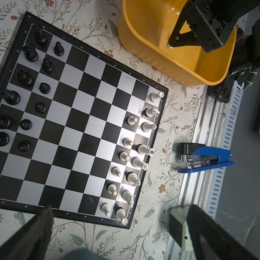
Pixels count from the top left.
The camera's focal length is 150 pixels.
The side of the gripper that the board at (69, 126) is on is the left.
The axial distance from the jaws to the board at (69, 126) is 0.166 m.
